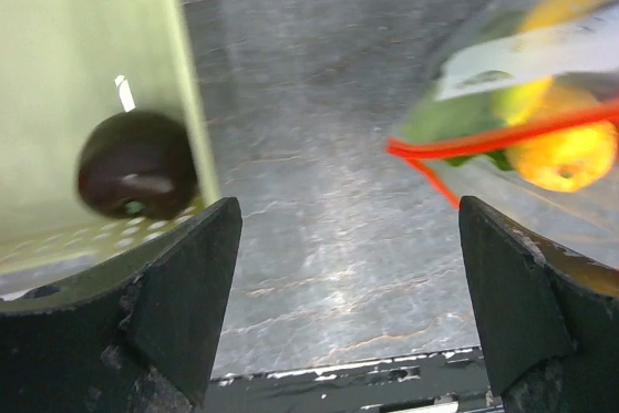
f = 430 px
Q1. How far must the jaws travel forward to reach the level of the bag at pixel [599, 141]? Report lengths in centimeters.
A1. 7.0

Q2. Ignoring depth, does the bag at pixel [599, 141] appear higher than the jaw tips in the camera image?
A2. yes

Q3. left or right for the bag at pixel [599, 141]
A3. right

